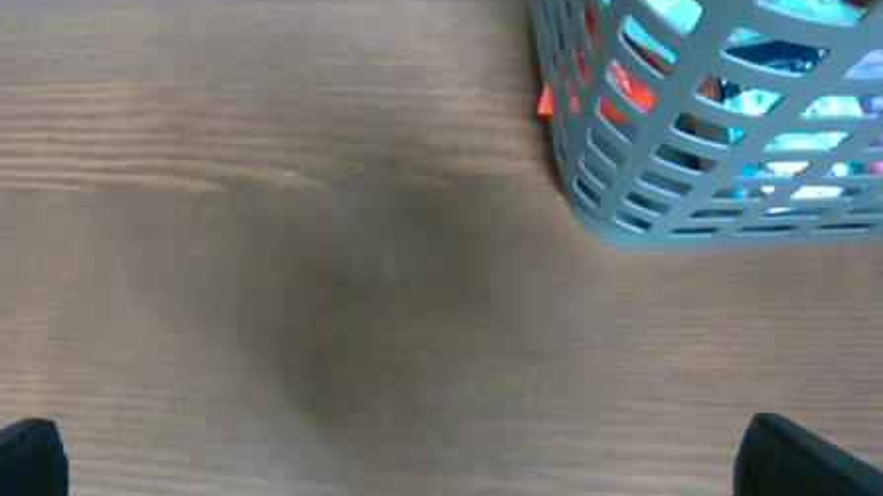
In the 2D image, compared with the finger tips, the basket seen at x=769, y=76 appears higher.
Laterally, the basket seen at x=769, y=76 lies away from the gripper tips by 12 cm right.
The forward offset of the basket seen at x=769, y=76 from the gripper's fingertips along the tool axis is 11 cm.
